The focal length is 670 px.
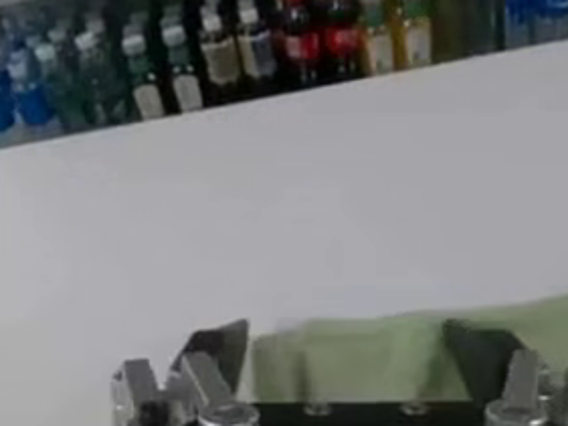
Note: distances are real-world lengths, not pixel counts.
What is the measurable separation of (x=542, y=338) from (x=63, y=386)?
17.2 cm

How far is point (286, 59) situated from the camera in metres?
1.229

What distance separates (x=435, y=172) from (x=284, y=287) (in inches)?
3.75

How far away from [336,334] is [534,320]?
0.070 meters

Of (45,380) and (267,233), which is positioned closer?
(45,380)

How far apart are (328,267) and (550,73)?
184mm

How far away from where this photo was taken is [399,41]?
1.205 meters

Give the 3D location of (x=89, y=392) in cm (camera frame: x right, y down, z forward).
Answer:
(-7.0, 6.4, 24.6)

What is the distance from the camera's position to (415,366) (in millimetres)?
232

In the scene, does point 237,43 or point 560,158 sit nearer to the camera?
point 560,158

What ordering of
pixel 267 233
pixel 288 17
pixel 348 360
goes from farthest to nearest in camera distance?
pixel 288 17, pixel 267 233, pixel 348 360

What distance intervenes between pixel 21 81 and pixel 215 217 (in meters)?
1.022

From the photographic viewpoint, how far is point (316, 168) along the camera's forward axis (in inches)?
13.03

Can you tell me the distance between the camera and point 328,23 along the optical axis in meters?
1.177

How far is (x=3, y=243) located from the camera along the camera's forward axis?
1.084 feet

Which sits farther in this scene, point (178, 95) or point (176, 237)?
point (178, 95)

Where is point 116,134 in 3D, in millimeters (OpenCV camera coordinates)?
(-100, -48, 402)

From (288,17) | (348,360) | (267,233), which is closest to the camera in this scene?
(348,360)

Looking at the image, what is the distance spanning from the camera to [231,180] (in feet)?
1.111

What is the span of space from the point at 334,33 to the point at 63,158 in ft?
2.863

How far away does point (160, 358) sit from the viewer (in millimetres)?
252

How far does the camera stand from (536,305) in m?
0.236

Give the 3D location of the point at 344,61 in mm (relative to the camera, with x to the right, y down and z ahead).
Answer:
(114, -282, 1226)
